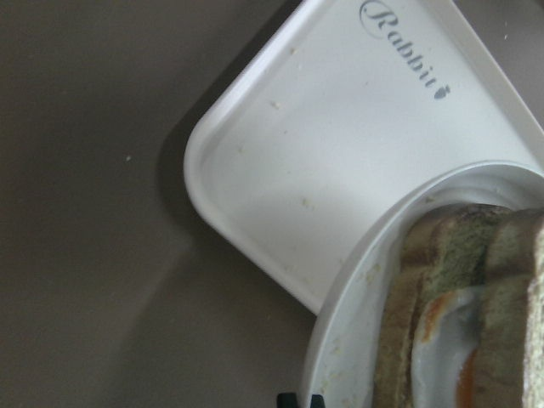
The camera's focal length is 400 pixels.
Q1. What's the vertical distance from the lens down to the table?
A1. 19.5 centimeters

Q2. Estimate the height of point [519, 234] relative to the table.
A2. 9.0 centimeters

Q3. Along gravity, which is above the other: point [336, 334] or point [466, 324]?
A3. point [466, 324]

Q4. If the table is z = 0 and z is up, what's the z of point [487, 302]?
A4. 8.2 centimeters

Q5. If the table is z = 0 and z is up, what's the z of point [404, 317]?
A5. 6.4 centimeters

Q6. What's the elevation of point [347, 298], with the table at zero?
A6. 5.8 centimeters

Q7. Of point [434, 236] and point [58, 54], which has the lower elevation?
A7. point [58, 54]

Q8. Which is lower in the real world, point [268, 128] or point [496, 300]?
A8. point [268, 128]

